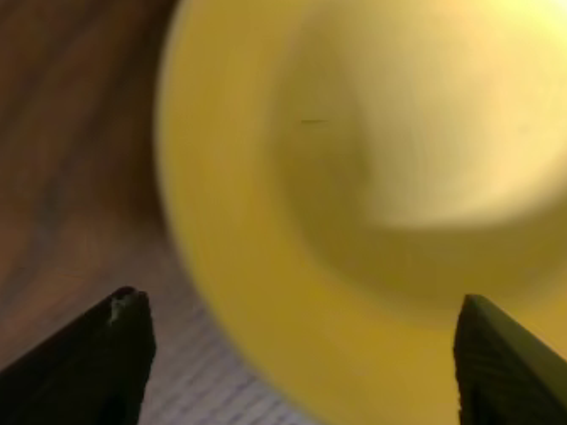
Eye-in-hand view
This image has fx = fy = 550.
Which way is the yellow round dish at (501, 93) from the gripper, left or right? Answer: right
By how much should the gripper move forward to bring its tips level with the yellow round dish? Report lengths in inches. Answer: 2.3 inches
